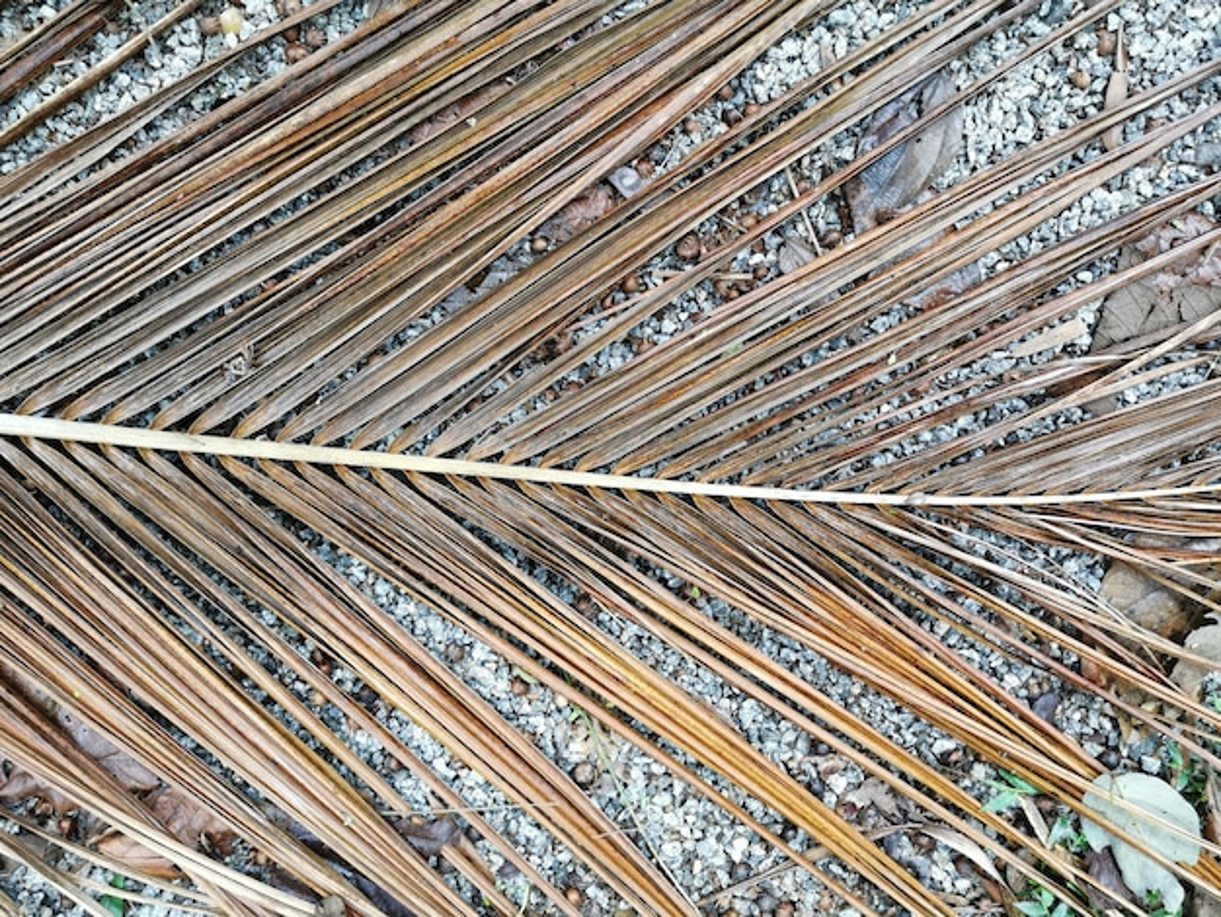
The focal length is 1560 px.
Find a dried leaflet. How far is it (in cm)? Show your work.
Location: (905, 157)
Edges: (855, 229), (950, 80)
Span in the image = sqrt((950 - 855)^2 + (229 - 80)^2) = 177 px
True span: about 13.0 cm
Distance from the camera = focal length * true span / span in the image = 1560 * 13.0 / 177 = 114.6 cm
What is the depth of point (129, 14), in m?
1.13
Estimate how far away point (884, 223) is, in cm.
115.4
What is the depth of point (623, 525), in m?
1.13
